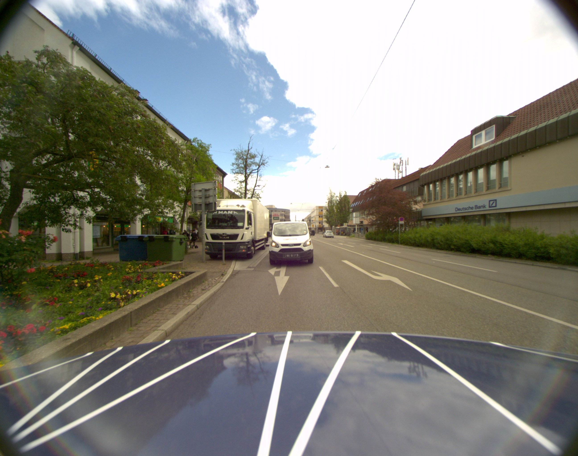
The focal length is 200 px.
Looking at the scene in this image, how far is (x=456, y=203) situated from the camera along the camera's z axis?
789 inches

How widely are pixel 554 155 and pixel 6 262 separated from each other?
24.0m

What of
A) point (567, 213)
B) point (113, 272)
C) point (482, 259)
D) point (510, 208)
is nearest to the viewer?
point (113, 272)

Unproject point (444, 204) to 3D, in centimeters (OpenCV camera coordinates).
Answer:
(1641, -270, 2160)

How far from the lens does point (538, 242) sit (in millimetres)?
9047

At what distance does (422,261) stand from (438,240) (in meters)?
6.10

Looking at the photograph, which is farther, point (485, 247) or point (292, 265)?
point (485, 247)

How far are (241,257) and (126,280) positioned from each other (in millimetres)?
6876

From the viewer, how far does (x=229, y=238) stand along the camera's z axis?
32.1 feet

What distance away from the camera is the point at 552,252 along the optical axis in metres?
8.02

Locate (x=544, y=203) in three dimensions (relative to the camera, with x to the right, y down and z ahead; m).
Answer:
(16.33, -1.71, 13.02)

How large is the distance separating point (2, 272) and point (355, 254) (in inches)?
505

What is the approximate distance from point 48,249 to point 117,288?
1544mm

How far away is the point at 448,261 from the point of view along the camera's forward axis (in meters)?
10.1

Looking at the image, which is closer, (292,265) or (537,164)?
(292,265)

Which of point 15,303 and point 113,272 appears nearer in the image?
point 15,303

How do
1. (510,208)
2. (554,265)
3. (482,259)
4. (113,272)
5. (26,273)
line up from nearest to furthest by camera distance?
1. (26,273)
2. (113,272)
3. (554,265)
4. (482,259)
5. (510,208)

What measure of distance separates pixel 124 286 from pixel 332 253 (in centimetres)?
1096

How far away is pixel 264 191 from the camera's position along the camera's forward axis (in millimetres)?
32329

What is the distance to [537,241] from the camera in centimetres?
925

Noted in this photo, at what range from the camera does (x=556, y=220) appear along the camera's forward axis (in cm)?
1324

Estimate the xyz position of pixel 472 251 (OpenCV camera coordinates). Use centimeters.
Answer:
(1065, 126, 1185)

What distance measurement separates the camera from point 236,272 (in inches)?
323
